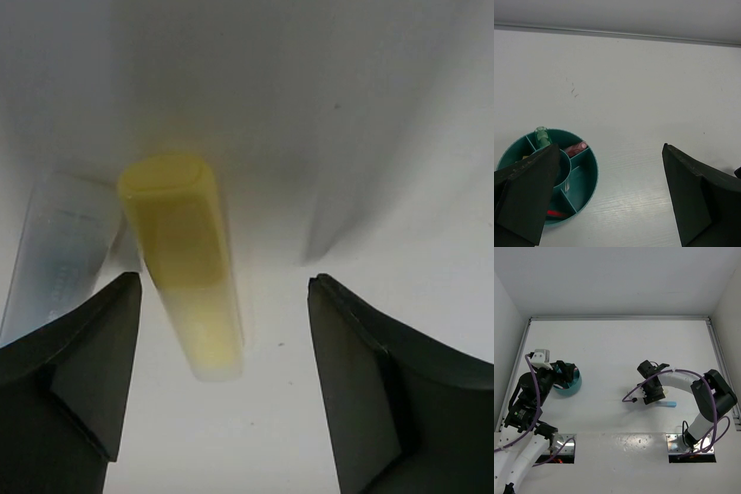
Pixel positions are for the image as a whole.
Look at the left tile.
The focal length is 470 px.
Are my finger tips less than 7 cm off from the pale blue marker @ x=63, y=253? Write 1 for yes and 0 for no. 1
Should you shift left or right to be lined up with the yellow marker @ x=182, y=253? I'm going with left.
